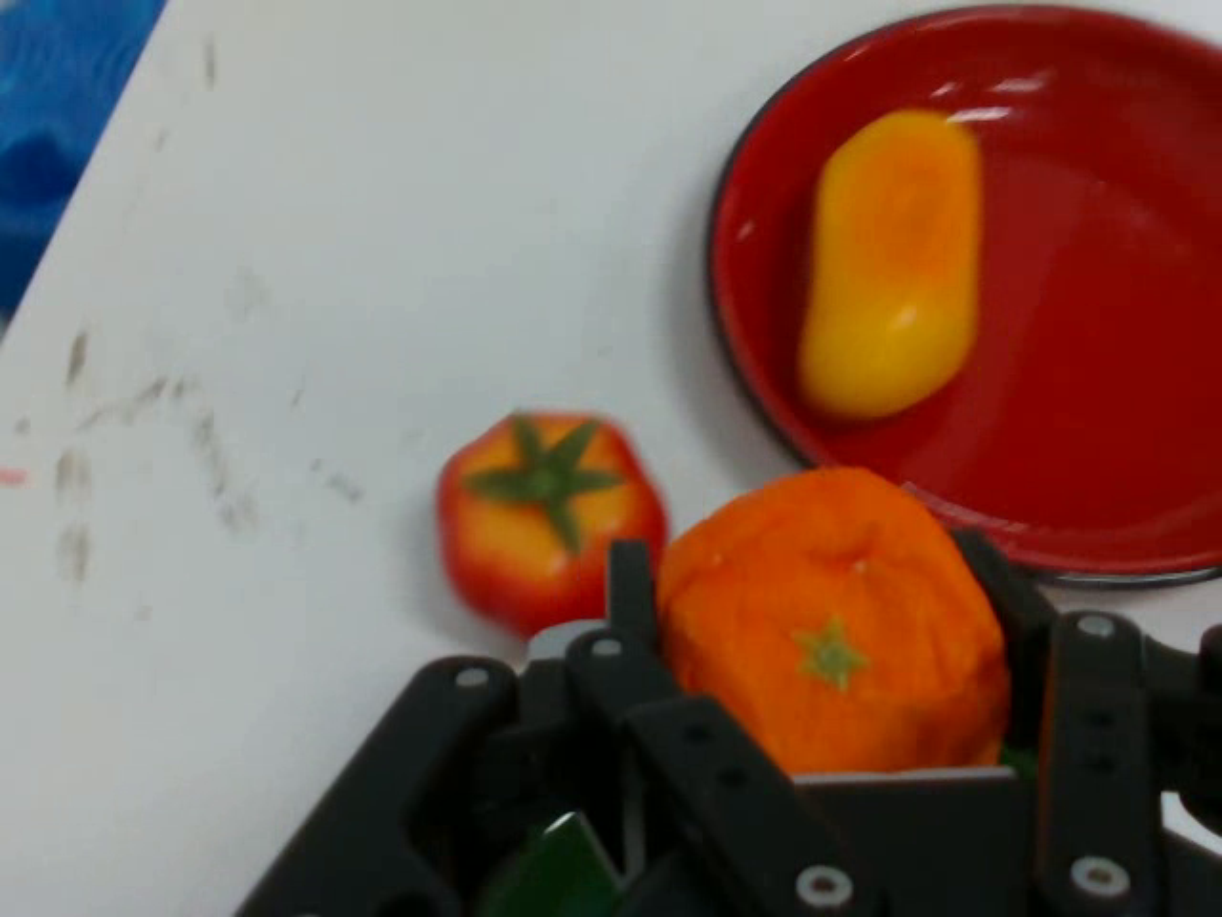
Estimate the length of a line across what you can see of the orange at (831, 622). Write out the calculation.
Real span ≈ 4.6 cm
Edges: (663, 633), (993, 612)
Span in pixels = sqrt((993 - 663)^2 + (633 - 612)^2) = 331 px
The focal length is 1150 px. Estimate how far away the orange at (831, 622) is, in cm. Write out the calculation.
Depth = focal length * real span / span in pixels = 1150 * 4.6 / 331 = 16.0 cm
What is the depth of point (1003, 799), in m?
0.11
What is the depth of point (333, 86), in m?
0.51
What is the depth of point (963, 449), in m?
0.41
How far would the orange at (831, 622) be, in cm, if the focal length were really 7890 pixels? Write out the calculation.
Depth = focal length * real span / span in pixels = 7890 * 4.6 / 331 = 109.6 cm
